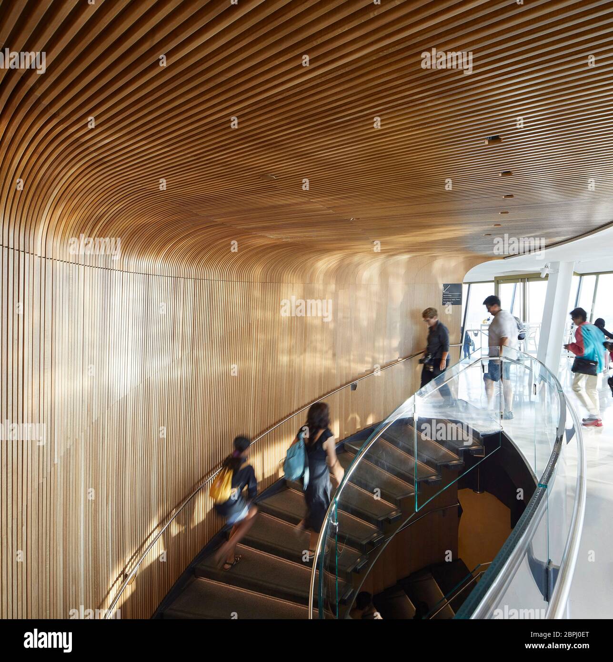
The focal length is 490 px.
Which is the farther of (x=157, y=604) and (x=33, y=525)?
(x=157, y=604)

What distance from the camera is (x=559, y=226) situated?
6.73 metres

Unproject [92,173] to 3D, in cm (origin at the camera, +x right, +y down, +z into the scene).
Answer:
(-154, -114, 349)

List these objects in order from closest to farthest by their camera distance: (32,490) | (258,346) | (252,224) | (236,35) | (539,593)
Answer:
(236,35)
(539,593)
(32,490)
(252,224)
(258,346)

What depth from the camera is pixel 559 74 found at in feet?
7.52

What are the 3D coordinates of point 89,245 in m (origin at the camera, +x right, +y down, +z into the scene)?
(-1.97, -0.77, 4.40)

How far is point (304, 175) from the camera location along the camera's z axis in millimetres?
3912

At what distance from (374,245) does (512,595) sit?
6109 mm

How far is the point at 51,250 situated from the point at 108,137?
1295mm

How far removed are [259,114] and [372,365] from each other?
8.12 m

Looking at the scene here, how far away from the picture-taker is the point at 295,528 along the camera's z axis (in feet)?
23.6

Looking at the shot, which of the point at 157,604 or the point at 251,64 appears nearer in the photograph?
the point at 251,64

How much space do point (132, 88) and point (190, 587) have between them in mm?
6033

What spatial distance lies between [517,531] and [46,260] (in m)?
3.69

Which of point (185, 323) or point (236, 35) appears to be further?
point (185, 323)

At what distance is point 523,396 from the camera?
22.4 feet

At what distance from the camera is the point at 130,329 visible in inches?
207

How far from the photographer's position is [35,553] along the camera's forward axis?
12.0 feet

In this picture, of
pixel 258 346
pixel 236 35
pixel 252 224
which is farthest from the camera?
pixel 258 346

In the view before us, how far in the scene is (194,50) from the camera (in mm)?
2107

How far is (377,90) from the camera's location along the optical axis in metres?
2.46

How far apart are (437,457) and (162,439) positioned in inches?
139

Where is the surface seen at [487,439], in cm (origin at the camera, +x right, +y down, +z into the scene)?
(262, 158, 703)
